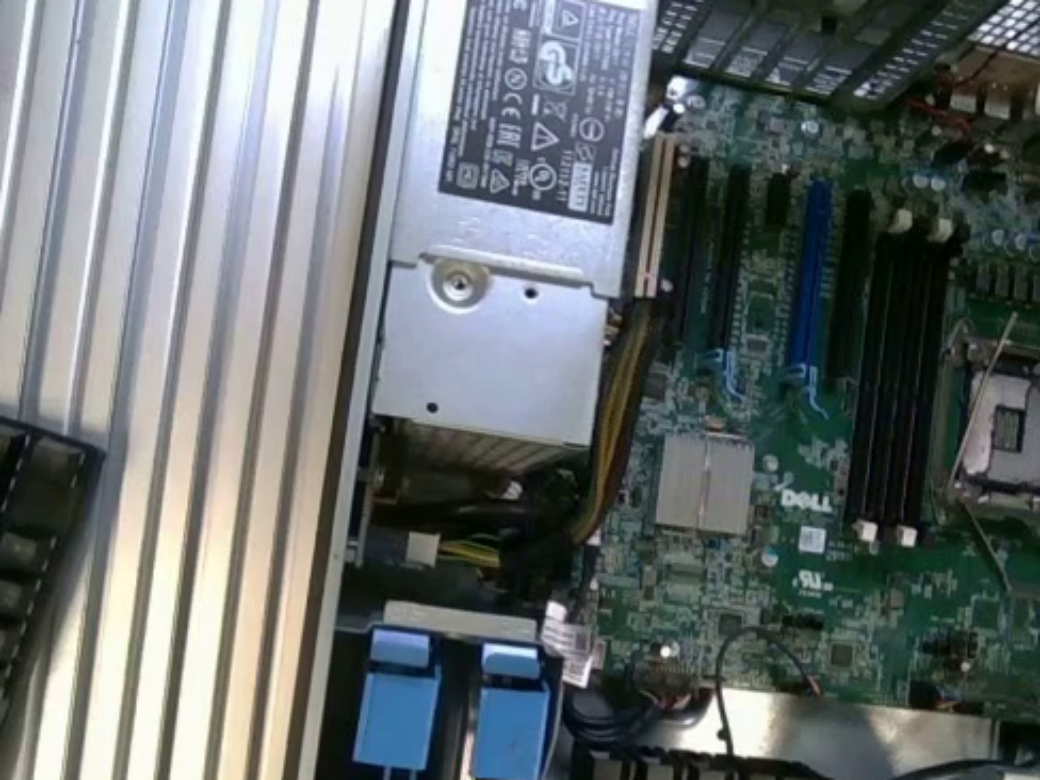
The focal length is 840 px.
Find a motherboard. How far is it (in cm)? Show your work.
Position in the image: (894, 467)
Opposite edges: (864, 700), (920, 106)
Apparent size = sqrt((920 - 864)^2 + (700 - 106)^2) = 597 px
Real size ≈ 28.8 cm
Depth = focal length * real size / apparent size = 840 * 28.8 / 597 = 40.5 cm
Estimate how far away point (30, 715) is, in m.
0.372
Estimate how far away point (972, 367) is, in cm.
40.2
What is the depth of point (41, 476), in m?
0.346
